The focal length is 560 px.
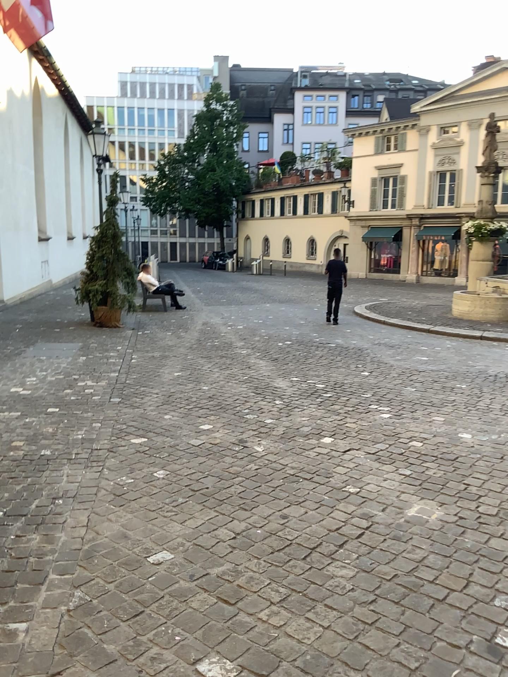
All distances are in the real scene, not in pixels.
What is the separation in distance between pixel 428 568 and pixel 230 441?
1929mm

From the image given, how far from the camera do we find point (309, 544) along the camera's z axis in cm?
256

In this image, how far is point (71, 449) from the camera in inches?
151

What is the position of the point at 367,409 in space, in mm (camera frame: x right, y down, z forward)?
(996, 685, 4887)

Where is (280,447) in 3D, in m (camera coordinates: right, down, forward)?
(0.19, 0.81, 3.95)

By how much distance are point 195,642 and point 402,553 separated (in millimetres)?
1048

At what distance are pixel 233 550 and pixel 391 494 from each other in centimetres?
107

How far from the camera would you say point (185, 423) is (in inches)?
177

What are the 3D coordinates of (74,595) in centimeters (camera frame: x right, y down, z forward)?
(-68, 101, 215)

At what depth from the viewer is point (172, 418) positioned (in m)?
4.62

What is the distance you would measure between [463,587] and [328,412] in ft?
8.56

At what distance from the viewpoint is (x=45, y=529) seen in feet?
8.81

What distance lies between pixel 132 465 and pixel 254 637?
5.94 ft

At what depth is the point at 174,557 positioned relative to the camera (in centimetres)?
243

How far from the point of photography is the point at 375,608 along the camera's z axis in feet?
6.86

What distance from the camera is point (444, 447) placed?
12.9 ft

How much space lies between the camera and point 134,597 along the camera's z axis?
2.13 meters
